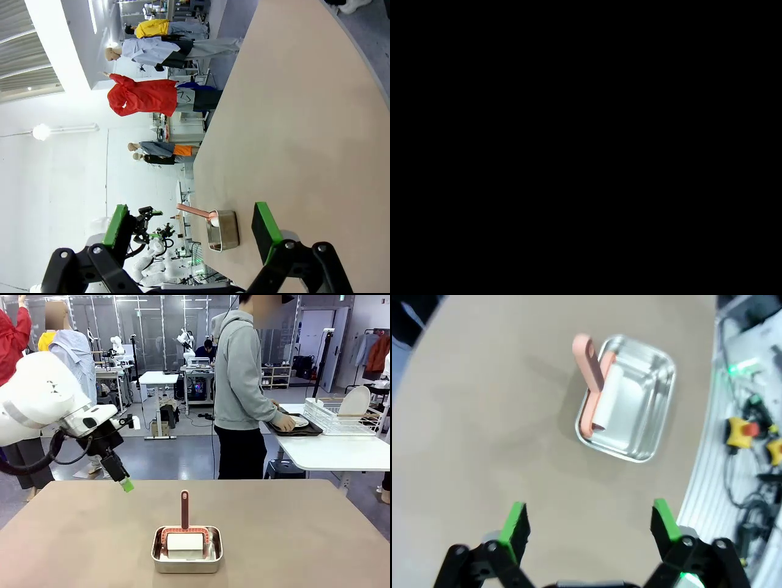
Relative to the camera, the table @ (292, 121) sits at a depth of 1.1 feet.
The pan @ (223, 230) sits 1.9 feet from the camera.
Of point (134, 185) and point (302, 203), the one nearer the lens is point (302, 203).
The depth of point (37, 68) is 13.8 feet.
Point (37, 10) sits 7.3 feet from the camera.
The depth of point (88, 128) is 17.7 feet.
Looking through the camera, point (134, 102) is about 8.0 feet away.
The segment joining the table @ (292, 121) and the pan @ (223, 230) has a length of 1.2 feet.
